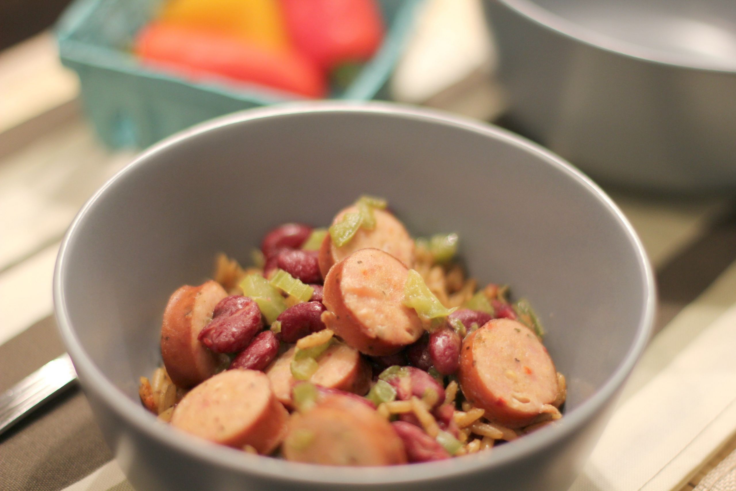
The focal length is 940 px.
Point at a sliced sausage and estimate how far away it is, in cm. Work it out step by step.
Position in the image: (343, 435)
Opposite edges: (288, 431), (402, 442)
Size in the image = sqrt((402 - 288)^2 + (442 - 431)^2) = 115 px
Actual size ≈ 2.5 cm
Distance from the camera = focal length * actual size / size in the image = 940 * 2.5 / 115 = 20.4 cm
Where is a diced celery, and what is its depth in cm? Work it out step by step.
Position in the image: (423, 298)
Opposite edges: (406, 278), (440, 316)
Size in the image = sqrt((440 - 406)^2 + (316 - 278)^2) = 51 px
Actual size ≈ 1.4 cm
Distance from the camera = focal length * actual size / size in the image = 940 * 1.4 / 51 = 25.8 cm
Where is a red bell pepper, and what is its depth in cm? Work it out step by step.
Position in the image: (228, 59)
Opposite edges: (137, 39), (325, 80)
Size in the image = sqrt((325 - 137)^2 + (80 - 39)^2) = 192 px
Actual size ≈ 8.5 cm
Distance from the camera = focal length * actual size / size in the image = 940 * 8.5 / 192 = 41.6 cm
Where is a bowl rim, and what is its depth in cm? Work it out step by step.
Position in the image: (353, 473)
Opposite edges: (66, 344), (653, 313)
Size in the image = sqrt((653 - 66)^2 + (344 - 313)^2) = 588 px
Actual size ≈ 12.8 cm
Distance from the camera = focal length * actual size / size in the image = 940 * 12.8 / 588 = 20.5 cm
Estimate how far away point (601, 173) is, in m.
0.361
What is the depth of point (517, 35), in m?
0.355
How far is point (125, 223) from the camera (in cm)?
26.4
